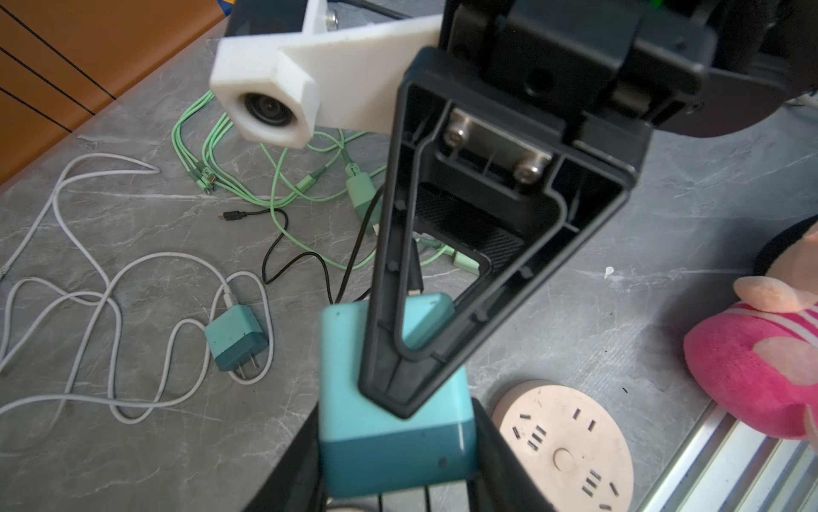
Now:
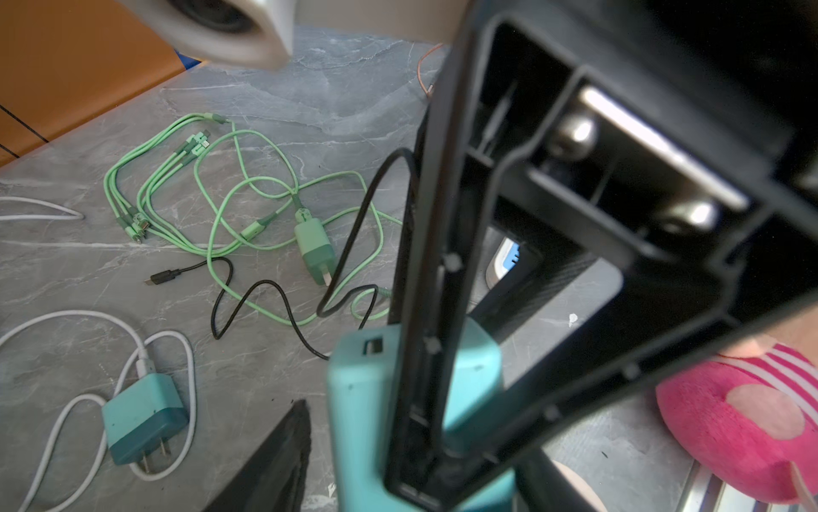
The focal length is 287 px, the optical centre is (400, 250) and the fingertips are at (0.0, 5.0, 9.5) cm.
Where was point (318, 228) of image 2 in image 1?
[367, 182]
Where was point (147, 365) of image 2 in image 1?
[231, 298]
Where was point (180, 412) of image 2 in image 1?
[261, 336]
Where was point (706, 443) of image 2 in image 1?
[725, 385]
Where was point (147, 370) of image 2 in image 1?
[232, 302]
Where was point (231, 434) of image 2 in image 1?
[302, 355]
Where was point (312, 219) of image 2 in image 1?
[361, 173]
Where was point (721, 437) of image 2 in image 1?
[740, 380]
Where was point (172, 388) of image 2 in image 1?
[253, 317]
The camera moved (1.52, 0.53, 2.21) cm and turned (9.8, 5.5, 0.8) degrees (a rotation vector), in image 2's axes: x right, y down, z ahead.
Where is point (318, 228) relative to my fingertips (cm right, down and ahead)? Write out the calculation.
Same point in image 1: (367, 182)
Lens distortion: small
With the camera's turn undone = (367, 182) rotated by (-9.8, -5.5, -0.8) degrees = (339, 232)
Parallax in x = 339 - 318 = 21 px
Pixels from centre = 339 - 400 = -61 px
Depth = (focal length * move right - pixels from centre * move ahead) / parallax = (287 * 1.52 - (-61) * 2.21) / 21 = (436.24 - (-134.81)) / 21 = 571.05 / 21 = 27.2 cm
Right of the camera: about -7.8 cm
Down from the camera: about -1.9 cm
Offset = (right, down, depth) - fingertips = (-7.8, -1.9, 27.2) - (0.0, 5.0, 9.5) = (-7.8, -6.9, 17.7) cm
If I closed now, would that point be between the fingertips? no
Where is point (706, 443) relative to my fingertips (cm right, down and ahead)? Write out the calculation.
Same point in image 1: (725, 385)
Lens distortion: small, but non-square pixels can throw off triangulation
Estimated depth: about 19.4 cm
Right of the camera: about 20.7 cm
Down from the camera: about 12.2 cm
Offset = (right, down, depth) - fingertips = (20.7, 12.2, 19.4) - (0.0, 5.0, 9.5) = (20.7, 7.2, 9.9) cm
If I closed now, would that point be between the fingertips? no
